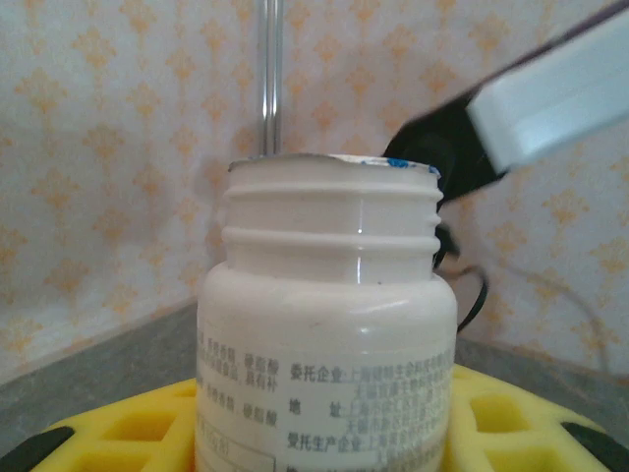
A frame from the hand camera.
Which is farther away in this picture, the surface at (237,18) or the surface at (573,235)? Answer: the surface at (237,18)
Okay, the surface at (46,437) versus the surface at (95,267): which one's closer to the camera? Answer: the surface at (46,437)
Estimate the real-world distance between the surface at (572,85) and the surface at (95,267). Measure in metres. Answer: 0.613 m
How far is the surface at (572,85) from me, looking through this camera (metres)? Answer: 0.216 m
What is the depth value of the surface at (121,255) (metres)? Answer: 0.614 m
